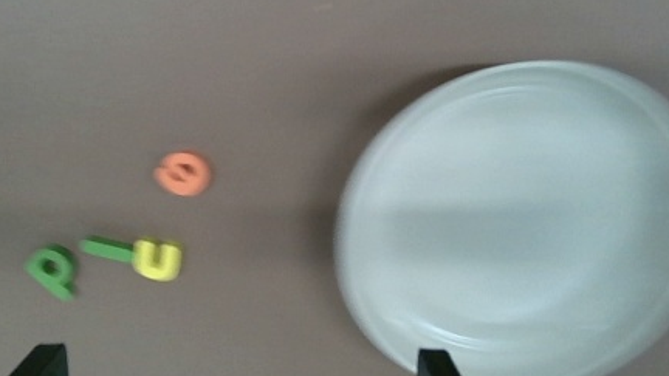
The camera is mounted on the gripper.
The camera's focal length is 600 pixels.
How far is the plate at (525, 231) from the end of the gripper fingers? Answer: 240 mm
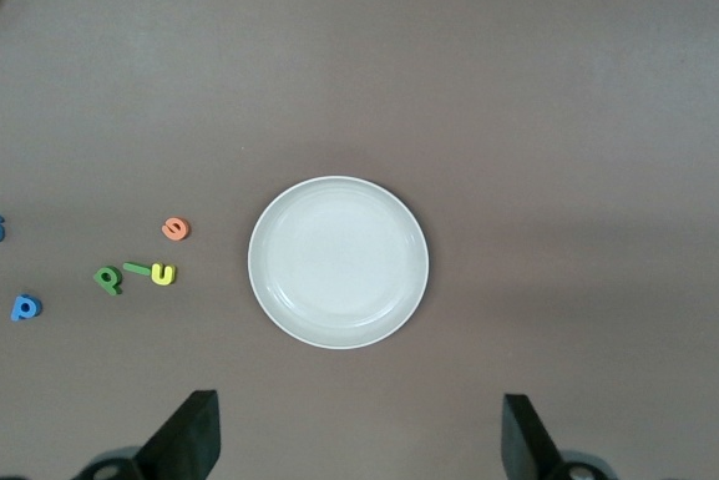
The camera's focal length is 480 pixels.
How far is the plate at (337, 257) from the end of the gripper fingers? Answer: 394 mm
